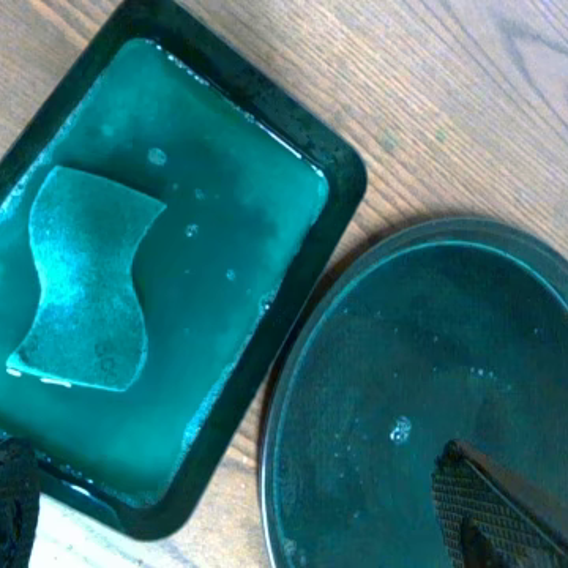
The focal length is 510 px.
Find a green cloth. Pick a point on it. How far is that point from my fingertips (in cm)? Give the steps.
Where the fingertips would meet: pixel (230, 466), depth ≈ 9.5 cm
Green cloth: pixel (84, 283), depth ≈ 30.4 cm
Ahead = object depth - fingertip depth = 30.4 - 9.5 = 20.9 cm
Right of the fingertips ≈ -8.9 cm
Down from the fingertips ≈ -3.5 cm
Straight-line distance = sqrt(ahead^2 + right^2 + down^2) = sqrt(20.9^2 + (-8.9)^2 + (-3.5)^2) = 23.0 cm
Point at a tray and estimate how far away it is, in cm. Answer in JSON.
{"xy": [447, 393], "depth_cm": 38.9}
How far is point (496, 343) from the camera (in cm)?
40.9
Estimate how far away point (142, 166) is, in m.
0.324
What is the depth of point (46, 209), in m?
0.299
